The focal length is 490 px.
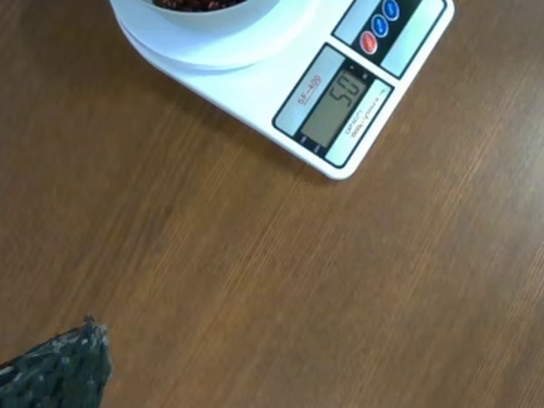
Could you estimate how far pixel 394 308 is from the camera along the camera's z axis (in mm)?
313

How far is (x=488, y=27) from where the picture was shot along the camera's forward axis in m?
0.33

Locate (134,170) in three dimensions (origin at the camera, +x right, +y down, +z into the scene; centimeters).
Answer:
(-9.2, -2.3, 34.8)

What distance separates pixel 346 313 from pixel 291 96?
0.483 feet

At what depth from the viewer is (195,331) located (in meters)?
0.33

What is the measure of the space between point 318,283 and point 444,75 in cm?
17.1

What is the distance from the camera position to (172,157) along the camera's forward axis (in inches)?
13.61

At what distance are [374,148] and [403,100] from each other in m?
0.04

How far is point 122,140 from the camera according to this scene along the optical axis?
0.35 metres

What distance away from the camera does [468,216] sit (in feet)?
1.03

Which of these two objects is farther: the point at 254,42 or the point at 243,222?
the point at 243,222

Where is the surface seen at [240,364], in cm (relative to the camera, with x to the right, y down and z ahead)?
(-1.9, 10.3, 32.1)

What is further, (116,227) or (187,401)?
(116,227)

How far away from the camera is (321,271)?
0.32 metres

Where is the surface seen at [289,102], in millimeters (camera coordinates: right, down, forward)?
(13, -67, 317)

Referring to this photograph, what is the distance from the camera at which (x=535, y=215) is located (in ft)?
1.01

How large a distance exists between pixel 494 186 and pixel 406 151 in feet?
0.21

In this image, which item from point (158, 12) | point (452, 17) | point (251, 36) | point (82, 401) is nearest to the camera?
point (82, 401)

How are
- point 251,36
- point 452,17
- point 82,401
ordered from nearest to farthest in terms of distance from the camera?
1. point 82,401
2. point 251,36
3. point 452,17

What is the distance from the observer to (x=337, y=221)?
0.33 meters

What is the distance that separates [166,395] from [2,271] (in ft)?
0.45

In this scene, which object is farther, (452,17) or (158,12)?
(452,17)

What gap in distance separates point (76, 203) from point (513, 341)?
307 millimetres
